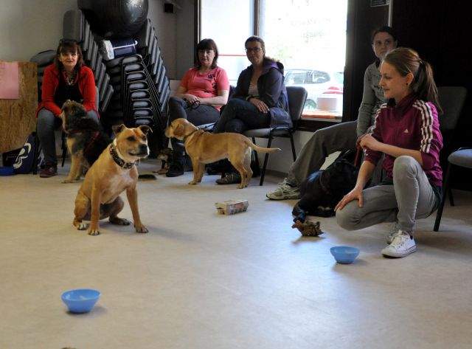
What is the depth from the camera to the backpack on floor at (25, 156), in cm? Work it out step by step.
Opposite edges: (32, 133), (25, 174)
Real size across the view ~ 37.3 cm
Size in pixels = sqrt((32 - 25)**2 + (174 - 133)**2) = 42 px
Focal length ~ 590 px
Depth = focal length * real size / size in pixels = 590 * 37.3 / 42 = 524.0 cm
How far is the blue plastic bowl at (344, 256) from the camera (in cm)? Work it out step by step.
Opposite edges: (329, 250), (359, 252)
Real size across the view ~ 13.6 cm
Size in pixels = sqrt((359 - 329)**2 + (252 - 250)**2) = 30 px
Depth = focal length * real size / size in pixels = 590 * 13.6 / 30 = 267.5 cm
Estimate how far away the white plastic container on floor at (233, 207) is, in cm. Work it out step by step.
Opposite edges: (216, 209), (248, 205)
Real size across the view ~ 20.8 cm
Size in pixels = sqrt((248 - 216)**2 + (209 - 205)**2) = 32 px
Depth = focal length * real size / size in pixels = 590 * 20.8 / 32 = 383.5 cm
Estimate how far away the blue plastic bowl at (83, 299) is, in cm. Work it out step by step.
Opposite edges: (60, 297), (100, 296)
Real size across the view ~ 13.6 cm
Size in pixels = sqrt((100 - 60)**2 + (297 - 296)**2) = 40 px
Depth = focal length * real size / size in pixels = 590 * 13.6 / 40 = 200.6 cm
